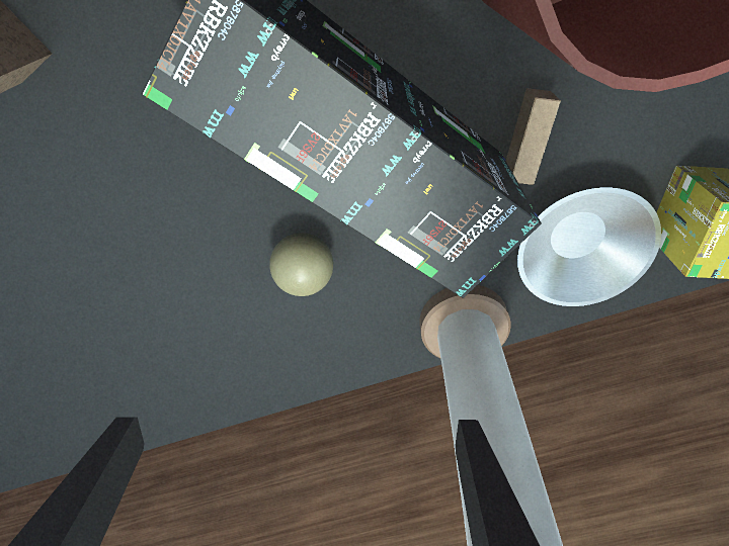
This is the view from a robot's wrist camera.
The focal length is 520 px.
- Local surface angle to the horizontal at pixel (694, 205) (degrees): 90°
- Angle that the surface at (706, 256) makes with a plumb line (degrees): 90°
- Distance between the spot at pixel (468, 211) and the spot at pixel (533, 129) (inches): 4.6 inches
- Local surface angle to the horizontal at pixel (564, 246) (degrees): 0°
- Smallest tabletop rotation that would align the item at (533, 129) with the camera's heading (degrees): 6°
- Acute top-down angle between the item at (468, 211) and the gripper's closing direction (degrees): 36°
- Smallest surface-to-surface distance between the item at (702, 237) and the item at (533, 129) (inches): 4.9 inches
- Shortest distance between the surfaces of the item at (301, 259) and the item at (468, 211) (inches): 2.9 inches
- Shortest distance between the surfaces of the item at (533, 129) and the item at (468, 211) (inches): 0.2 inches
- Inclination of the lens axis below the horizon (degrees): 56°
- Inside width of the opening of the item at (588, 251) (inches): 4.4 inches
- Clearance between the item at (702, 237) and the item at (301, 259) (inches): 11.4 inches
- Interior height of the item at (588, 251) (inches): 1.1 inches
